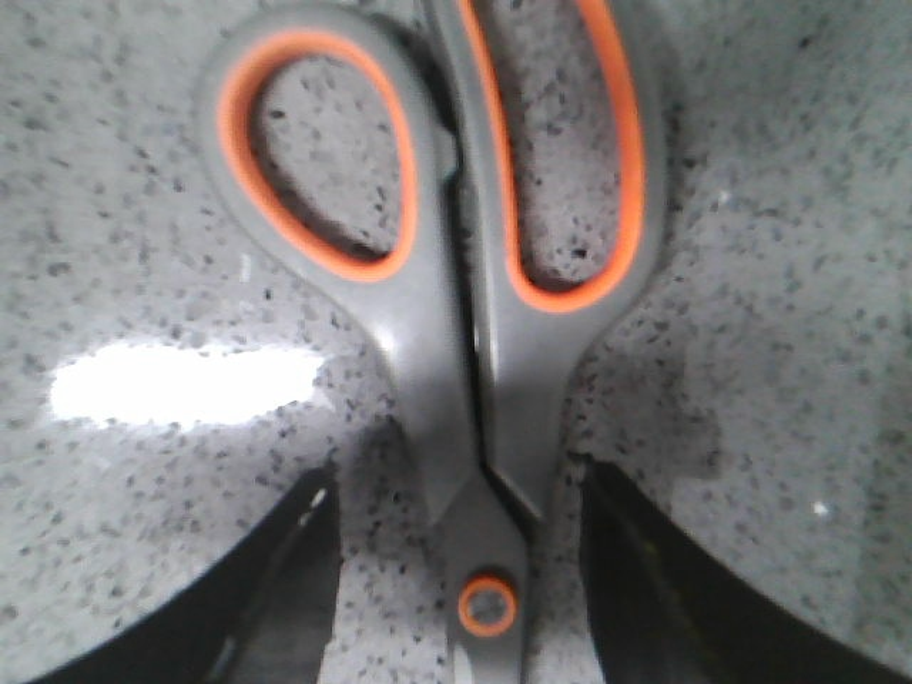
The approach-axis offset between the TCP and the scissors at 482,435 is 19mm.
